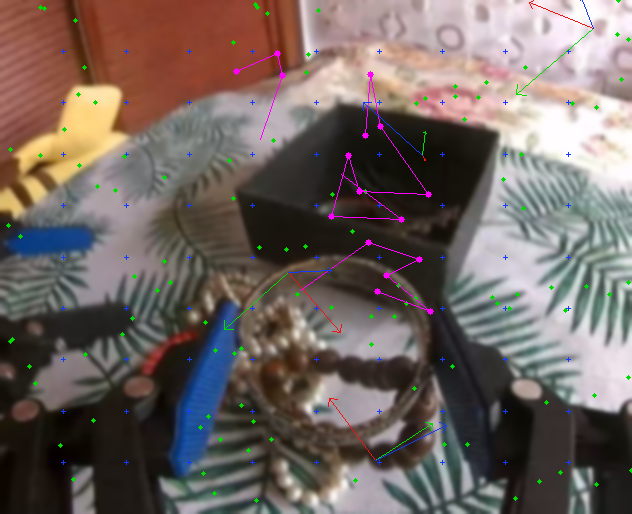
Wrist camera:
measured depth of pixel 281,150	25.4 cm
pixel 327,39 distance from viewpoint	214.7 cm
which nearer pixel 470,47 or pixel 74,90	pixel 74,90
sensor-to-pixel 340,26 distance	205.5 cm
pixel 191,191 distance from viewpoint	33.6 cm
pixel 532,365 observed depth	18.4 cm
